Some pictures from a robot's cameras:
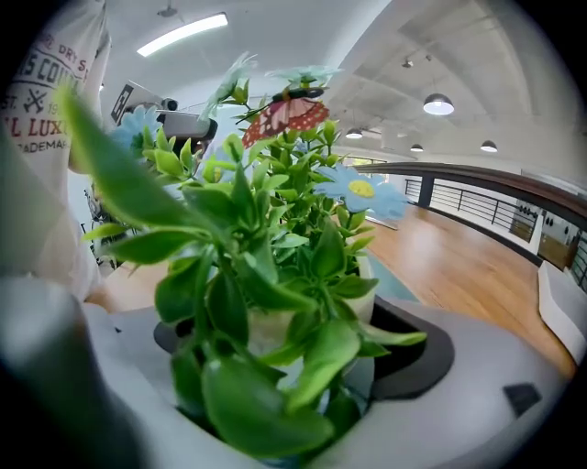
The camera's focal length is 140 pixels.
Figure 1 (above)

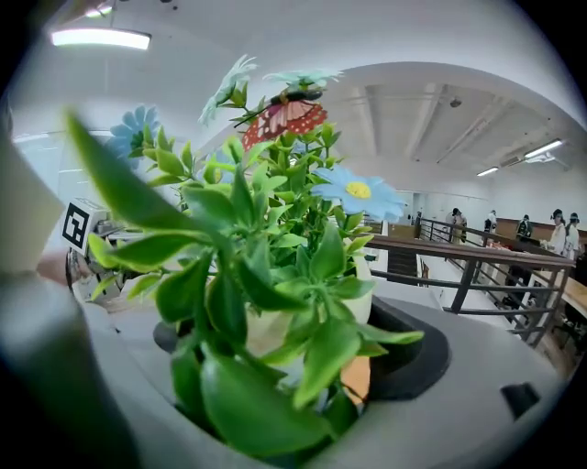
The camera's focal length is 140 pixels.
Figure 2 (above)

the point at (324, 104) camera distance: 2631 mm
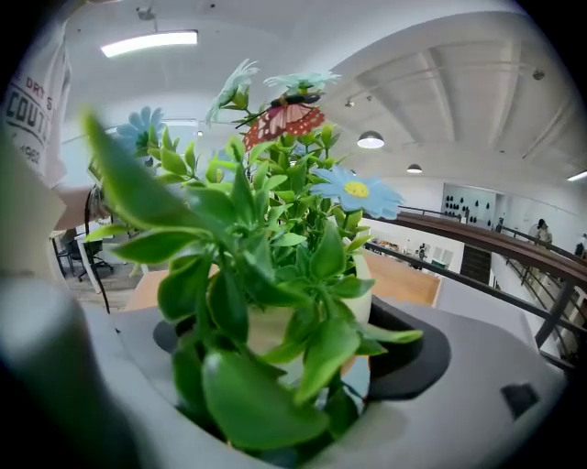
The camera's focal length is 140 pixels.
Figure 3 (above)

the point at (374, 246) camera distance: 776 mm
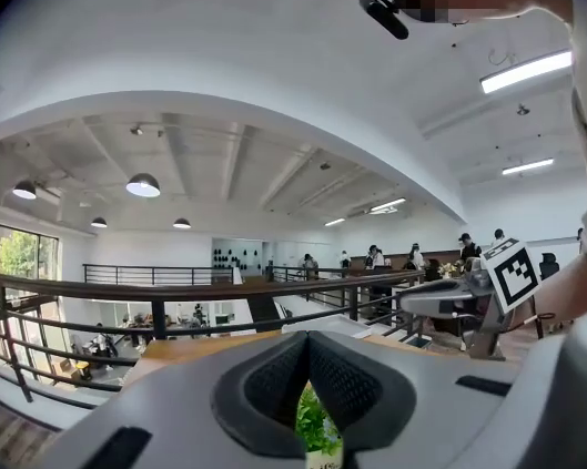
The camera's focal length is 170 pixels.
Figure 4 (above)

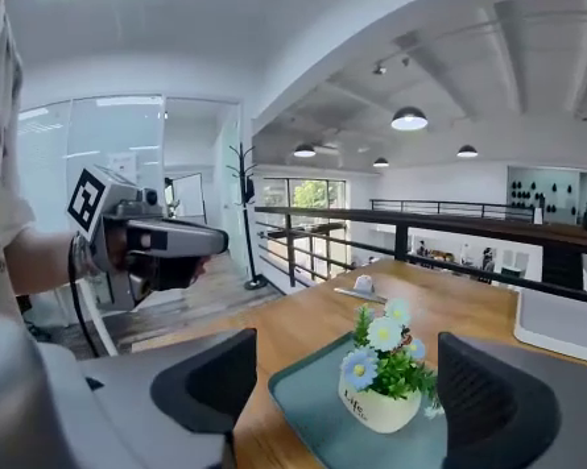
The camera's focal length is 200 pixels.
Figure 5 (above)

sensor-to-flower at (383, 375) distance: 178 mm
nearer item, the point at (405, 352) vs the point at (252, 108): the point at (405, 352)
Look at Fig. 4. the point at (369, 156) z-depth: 1468 mm
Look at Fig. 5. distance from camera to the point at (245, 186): 2363 mm
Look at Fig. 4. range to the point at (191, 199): 5517 mm
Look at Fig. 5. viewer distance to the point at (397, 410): 172 mm
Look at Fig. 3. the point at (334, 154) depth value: 5997 mm
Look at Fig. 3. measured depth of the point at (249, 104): 2002 mm
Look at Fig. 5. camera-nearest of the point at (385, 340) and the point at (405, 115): the point at (385, 340)
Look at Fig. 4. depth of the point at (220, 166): 4262 mm
